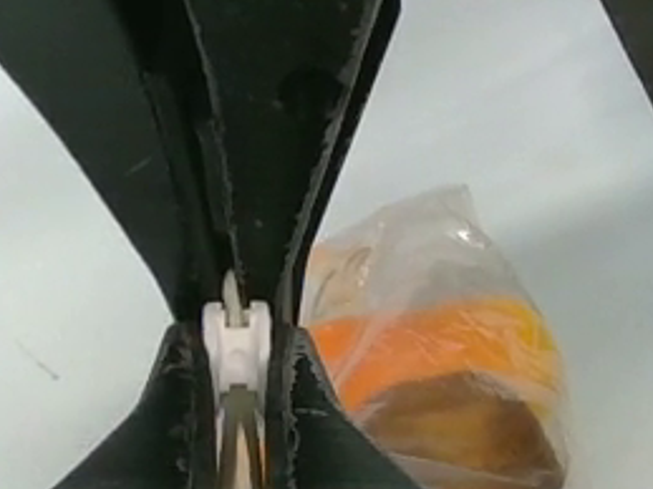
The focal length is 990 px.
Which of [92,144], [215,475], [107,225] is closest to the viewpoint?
[215,475]

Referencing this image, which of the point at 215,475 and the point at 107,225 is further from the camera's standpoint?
the point at 107,225

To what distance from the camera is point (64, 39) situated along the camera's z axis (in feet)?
0.34

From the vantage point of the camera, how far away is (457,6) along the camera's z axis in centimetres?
45.9

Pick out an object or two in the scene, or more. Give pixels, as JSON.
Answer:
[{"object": "bag", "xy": [452, 381]}]

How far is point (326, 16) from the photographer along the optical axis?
0.321ft

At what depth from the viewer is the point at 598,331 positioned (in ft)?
1.29

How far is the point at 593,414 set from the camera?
15.15 inches

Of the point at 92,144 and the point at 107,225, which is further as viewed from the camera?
the point at 107,225

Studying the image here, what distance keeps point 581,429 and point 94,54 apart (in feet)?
1.04

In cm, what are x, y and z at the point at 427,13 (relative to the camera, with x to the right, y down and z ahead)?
(4.7, -10.9, 46.3)

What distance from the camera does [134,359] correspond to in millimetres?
448

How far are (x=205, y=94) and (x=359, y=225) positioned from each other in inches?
12.27

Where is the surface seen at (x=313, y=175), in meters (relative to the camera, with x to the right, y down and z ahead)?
(-0.002, -0.009, 0.123)

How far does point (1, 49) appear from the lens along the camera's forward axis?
0.345ft

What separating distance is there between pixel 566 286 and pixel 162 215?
0.30 m

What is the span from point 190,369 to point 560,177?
320 mm

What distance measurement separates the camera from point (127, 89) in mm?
110
